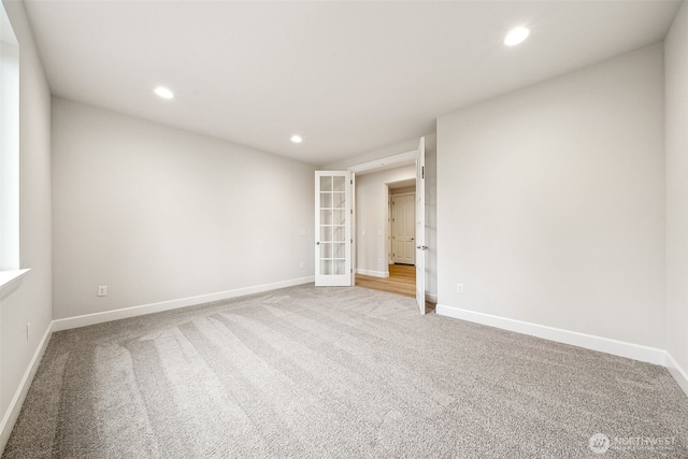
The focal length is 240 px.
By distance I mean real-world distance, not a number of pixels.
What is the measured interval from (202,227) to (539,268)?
435 cm

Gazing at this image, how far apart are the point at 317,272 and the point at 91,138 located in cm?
370

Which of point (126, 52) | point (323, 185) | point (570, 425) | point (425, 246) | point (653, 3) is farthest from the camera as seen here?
point (323, 185)

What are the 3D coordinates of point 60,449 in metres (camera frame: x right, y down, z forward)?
(-1.39, 1.08, 1.20)

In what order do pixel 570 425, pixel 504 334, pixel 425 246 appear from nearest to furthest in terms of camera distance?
pixel 570 425
pixel 504 334
pixel 425 246

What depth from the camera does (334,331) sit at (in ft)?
8.60

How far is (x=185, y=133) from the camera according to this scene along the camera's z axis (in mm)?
3582

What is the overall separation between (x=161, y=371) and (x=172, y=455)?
92cm

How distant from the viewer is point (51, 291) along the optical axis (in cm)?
256

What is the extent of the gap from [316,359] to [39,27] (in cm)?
325

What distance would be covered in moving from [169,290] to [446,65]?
4.26 metres

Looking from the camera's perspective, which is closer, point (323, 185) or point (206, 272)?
point (206, 272)

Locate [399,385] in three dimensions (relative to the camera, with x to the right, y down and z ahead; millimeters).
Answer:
(386, 1088, 1702)

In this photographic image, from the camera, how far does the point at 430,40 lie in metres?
1.90

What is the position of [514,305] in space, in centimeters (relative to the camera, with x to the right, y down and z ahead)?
(183, 82, 262)

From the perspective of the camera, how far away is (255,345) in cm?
231

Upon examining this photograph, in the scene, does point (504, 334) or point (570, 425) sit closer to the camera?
point (570, 425)

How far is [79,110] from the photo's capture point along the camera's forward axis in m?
2.78

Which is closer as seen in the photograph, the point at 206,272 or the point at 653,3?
the point at 653,3

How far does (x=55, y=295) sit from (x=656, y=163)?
5806mm

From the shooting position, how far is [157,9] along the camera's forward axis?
1632 millimetres

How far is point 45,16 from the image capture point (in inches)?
66.4

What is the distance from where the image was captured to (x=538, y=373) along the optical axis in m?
1.84
